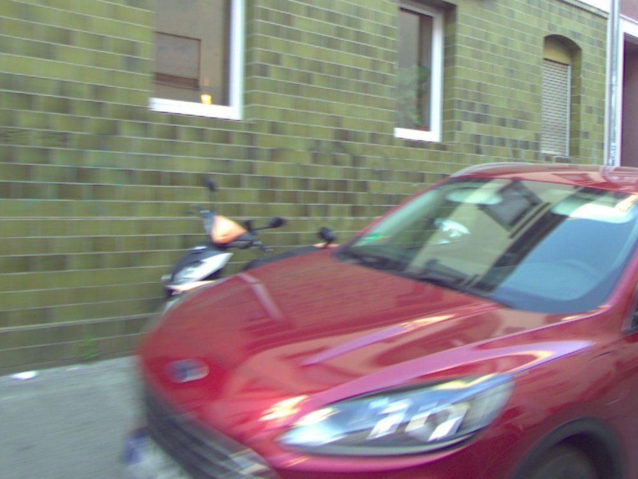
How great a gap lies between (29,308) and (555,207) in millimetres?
3710

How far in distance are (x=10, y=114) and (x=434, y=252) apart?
3316mm

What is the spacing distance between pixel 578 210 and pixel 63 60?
12.5ft

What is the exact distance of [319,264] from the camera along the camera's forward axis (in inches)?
124

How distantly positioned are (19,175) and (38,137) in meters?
0.30

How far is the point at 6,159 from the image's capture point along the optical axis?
15.1 feet

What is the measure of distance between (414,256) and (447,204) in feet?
1.68

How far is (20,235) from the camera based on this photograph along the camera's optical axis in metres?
4.72

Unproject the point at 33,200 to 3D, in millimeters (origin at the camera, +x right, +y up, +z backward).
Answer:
(-2062, 280, -4790)

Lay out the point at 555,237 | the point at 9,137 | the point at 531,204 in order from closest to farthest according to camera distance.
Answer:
the point at 531,204 → the point at 555,237 → the point at 9,137

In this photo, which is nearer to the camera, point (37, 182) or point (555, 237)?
point (555, 237)

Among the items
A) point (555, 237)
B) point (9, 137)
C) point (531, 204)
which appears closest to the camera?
point (531, 204)

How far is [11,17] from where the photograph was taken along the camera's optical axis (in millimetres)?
4609

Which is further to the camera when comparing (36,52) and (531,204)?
(36,52)

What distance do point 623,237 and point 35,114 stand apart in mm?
4043

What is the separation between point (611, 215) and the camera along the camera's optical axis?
2.92 metres

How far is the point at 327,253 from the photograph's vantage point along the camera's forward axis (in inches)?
133

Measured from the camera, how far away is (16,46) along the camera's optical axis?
15.2 feet

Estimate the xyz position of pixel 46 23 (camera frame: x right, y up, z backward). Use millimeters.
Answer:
(-1978, 1520, -4728)

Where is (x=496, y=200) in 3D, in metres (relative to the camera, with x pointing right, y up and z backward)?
(0.90, 0.19, -3.18)

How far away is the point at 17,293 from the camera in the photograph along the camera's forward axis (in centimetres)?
477

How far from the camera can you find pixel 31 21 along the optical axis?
468 centimetres
